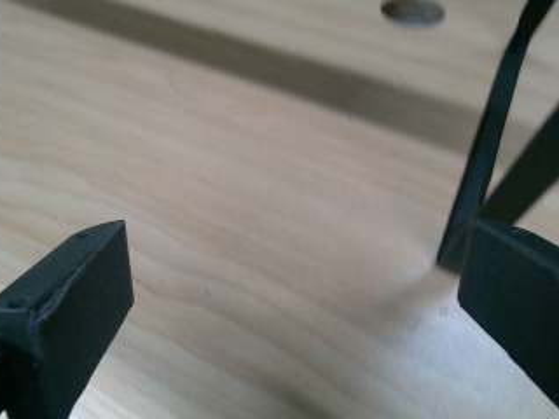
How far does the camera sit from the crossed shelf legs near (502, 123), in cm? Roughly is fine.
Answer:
about 23 cm
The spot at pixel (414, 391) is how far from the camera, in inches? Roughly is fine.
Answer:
about 6 in
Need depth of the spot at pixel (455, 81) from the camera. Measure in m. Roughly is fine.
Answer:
about 0.25 m
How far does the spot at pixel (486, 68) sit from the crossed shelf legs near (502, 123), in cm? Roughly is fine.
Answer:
about 5 cm
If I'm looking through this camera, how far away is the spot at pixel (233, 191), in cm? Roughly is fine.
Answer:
about 20 cm
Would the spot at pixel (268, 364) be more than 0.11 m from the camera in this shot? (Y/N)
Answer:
Y
